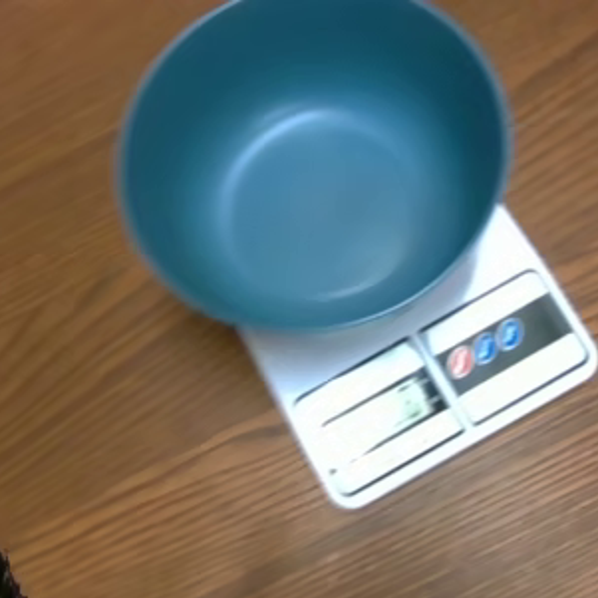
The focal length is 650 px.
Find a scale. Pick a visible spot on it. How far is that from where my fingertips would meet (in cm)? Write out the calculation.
Where the fingertips would meet: pixel (323, 587), depth ≈ 9.5 cm
Scale: pixel (396, 388), depth ≈ 32.5 cm
Ahead = object depth − fingertip depth = 32.5 − 9.5 = 23.0 cm
Right of the fingertips ≈ 3.4 cm
Down from the fingertips ≈ -1.9 cm
Straight-line distance = √(ahead² + right² + down²) = √(23.0² + 3.4² + (-1.9)²) = 23.3 cm
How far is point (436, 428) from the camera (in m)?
0.321
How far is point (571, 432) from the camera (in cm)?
32.8
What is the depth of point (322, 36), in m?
0.312
